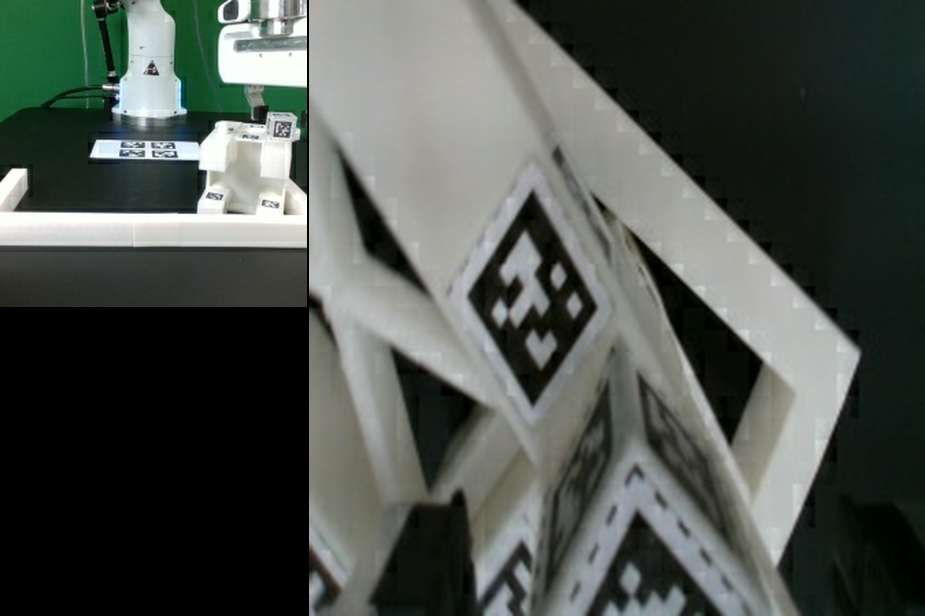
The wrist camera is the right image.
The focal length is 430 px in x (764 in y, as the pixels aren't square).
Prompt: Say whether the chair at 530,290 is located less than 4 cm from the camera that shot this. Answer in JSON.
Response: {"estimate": false}

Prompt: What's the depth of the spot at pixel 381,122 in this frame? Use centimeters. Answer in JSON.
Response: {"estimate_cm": 9.1}

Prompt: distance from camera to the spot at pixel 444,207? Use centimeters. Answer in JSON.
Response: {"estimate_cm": 9.5}

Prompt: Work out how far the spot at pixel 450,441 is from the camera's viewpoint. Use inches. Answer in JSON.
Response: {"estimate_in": 7.9}

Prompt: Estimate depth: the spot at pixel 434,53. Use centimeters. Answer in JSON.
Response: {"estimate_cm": 9.0}

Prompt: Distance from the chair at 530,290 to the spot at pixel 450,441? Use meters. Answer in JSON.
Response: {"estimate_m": 0.125}

